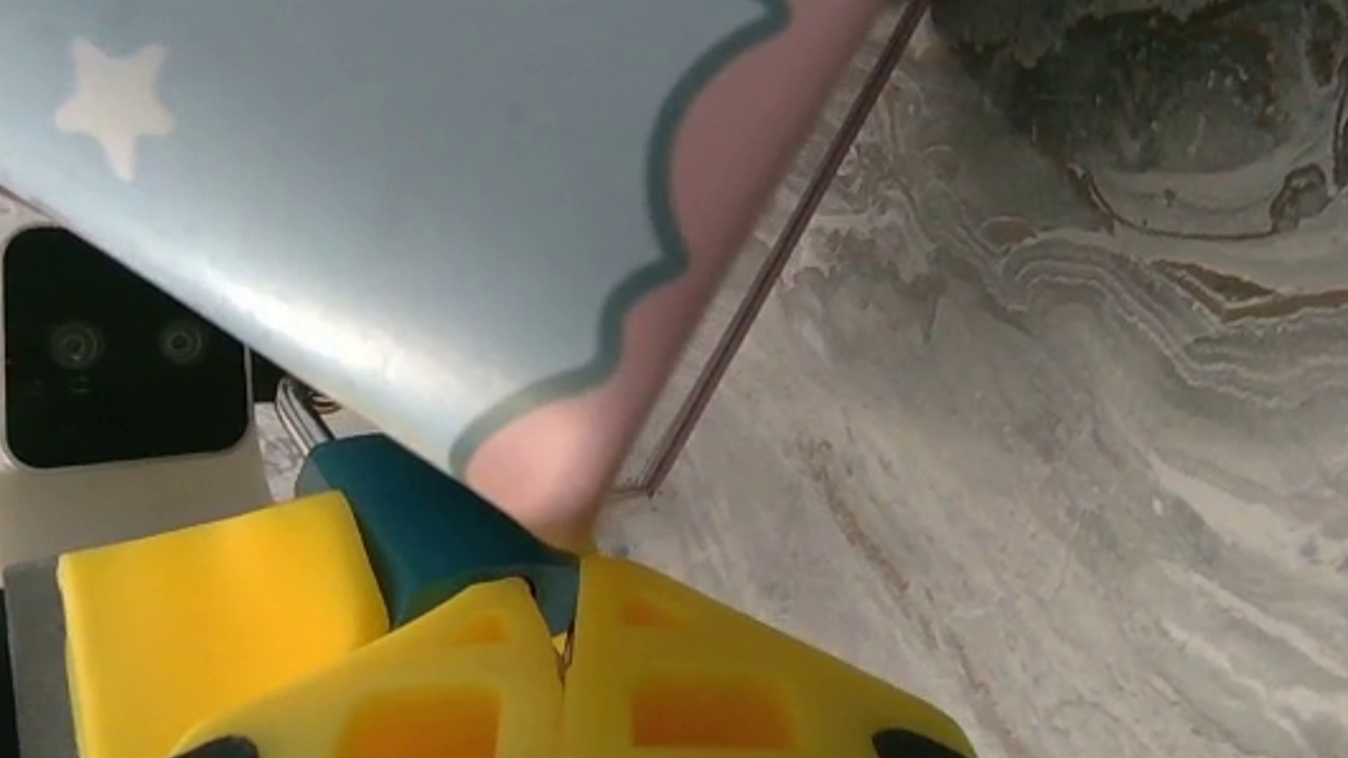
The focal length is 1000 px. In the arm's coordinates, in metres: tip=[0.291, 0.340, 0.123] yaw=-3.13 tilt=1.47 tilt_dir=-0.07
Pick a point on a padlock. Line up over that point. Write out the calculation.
Padlock: pixel (400, 517)
Where the gripper would land: (561, 623)
Offset right in the picture: about -0.008 m
Offset up in the picture: about 0.008 m
Picture right, in the arm's axes = (cos(yaw), sin(yaw)) = (cos(-3.13), sin(-3.13)) = (-1.000, -0.012)
Picture up, in the arm's axes = (-sin(yaw), cos(yaw)) = (0.012, -1.000)
Move = offset right * picture right + offset up * picture up = -0.008 * (-1.000, -0.012) + 0.008 * (0.012, -1.000) = (0.008, -0.008) m
Target = tip + move = (0.291, 0.340) + (0.008, -0.008) = (0.299, 0.332) m
Distance to move = sqrt(0.008^2 + (-0.008)^2) = 0.011 m
Lined up before the move (within 0.02 m)? 0.011 < 0.02, so yes
